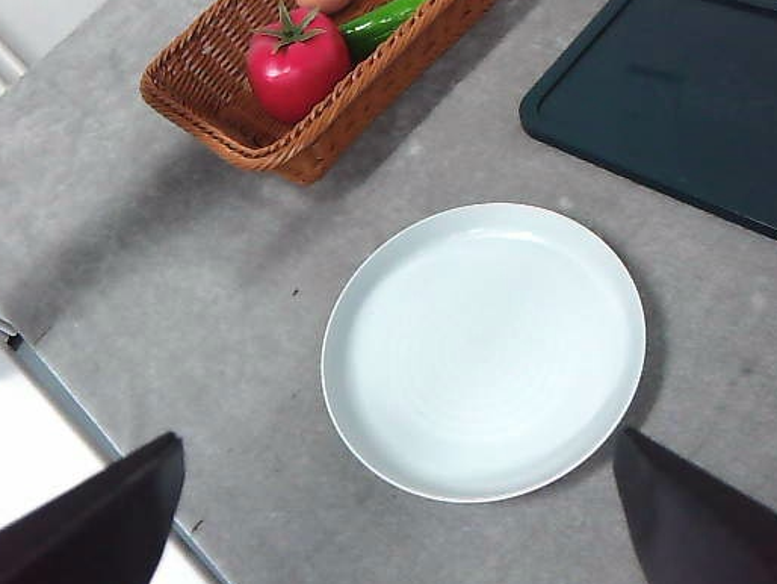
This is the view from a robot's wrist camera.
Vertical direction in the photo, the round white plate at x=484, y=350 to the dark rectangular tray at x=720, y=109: up.
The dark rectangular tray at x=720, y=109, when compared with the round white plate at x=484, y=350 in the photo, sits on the right.
